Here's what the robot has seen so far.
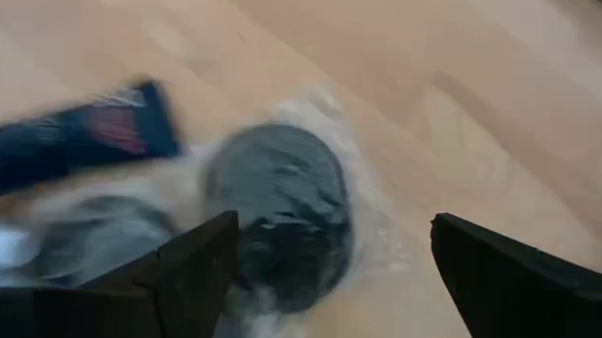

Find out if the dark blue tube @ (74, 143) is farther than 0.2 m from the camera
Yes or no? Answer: no
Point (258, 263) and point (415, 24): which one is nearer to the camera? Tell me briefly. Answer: Going with point (258, 263).
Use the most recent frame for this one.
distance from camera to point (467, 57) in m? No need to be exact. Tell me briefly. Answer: Looks like 0.18 m.
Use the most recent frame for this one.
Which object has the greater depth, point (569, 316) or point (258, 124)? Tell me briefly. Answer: point (258, 124)
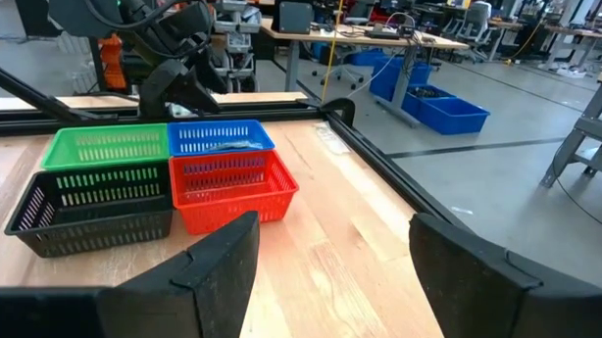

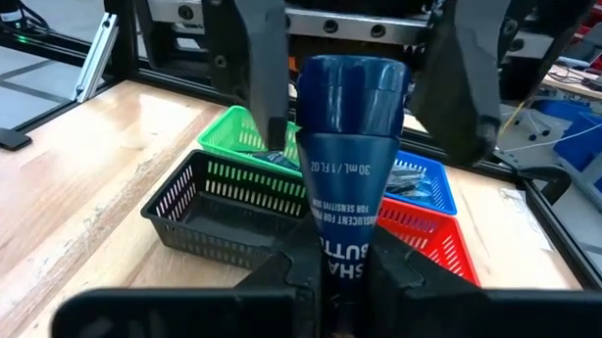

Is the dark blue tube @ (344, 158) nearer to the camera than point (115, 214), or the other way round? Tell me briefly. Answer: The closer one is the dark blue tube @ (344, 158).
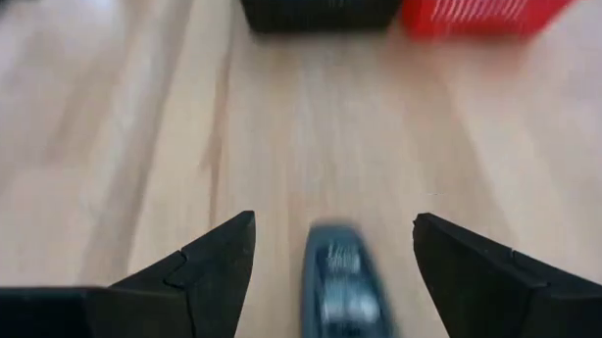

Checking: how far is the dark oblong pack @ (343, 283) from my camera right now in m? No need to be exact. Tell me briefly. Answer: It's 0.15 m away.
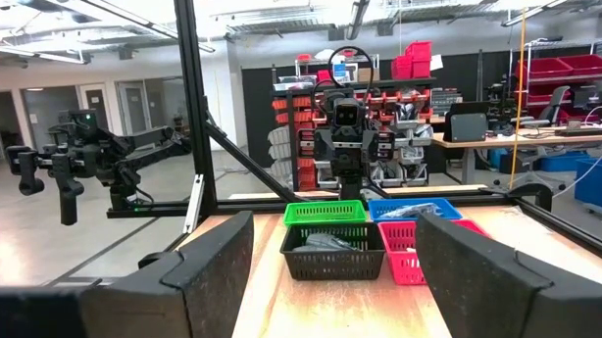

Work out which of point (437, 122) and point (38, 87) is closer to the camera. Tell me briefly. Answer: Point (437, 122) is the nearer one.
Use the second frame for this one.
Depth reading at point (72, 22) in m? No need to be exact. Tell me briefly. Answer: Close to 0.33 m.
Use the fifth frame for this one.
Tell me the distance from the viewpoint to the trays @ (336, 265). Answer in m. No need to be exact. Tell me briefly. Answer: It's about 0.44 m away.
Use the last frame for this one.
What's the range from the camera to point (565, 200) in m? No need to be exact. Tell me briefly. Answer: Somewhere near 2.96 m.
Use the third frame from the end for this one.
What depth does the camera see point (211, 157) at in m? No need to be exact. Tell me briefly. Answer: About 0.35 m from the camera.
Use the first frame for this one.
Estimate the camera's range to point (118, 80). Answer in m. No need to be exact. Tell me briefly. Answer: 0.16 m.
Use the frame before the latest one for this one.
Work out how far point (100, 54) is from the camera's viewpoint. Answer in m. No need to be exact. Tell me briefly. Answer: It's roughly 0.28 m from the lens.
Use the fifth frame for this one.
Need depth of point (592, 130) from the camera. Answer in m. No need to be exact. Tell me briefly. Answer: About 2.17 m.
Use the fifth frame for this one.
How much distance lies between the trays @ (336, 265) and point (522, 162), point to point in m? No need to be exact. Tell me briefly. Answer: Best guess: 3.71 m.
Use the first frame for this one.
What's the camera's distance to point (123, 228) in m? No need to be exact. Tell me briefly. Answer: Roughly 0.15 m from the viewpoint.
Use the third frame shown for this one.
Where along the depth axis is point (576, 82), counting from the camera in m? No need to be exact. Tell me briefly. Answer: Its depth is about 1.93 m.
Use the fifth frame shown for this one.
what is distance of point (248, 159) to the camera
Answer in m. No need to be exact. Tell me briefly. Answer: Its depth is about 0.78 m.
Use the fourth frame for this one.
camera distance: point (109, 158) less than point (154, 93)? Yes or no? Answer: yes
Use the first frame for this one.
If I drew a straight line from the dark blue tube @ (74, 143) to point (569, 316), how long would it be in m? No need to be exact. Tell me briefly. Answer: About 0.18 m.
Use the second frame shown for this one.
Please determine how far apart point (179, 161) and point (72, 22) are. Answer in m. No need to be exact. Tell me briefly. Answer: Just about 0.19 m.
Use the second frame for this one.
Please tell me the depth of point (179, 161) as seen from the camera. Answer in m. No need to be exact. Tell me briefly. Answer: Depth: 0.43 m.
